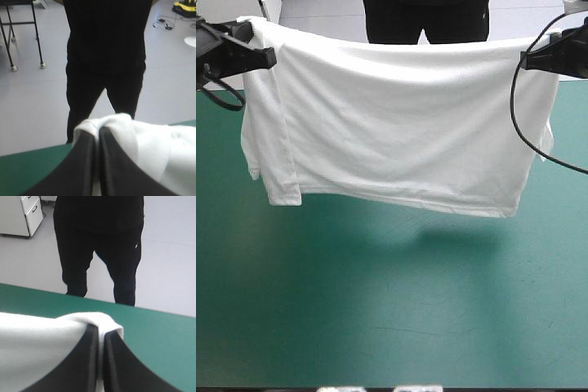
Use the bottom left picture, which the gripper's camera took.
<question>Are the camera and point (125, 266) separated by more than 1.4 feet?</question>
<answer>yes</answer>
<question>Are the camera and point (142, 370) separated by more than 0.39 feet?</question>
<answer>no</answer>
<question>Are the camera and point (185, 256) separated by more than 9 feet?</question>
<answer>no</answer>
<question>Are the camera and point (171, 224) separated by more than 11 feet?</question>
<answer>no</answer>
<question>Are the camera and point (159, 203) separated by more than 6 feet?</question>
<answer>yes</answer>
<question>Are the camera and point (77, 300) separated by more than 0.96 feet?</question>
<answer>yes</answer>
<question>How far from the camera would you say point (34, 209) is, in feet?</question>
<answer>7.4</answer>
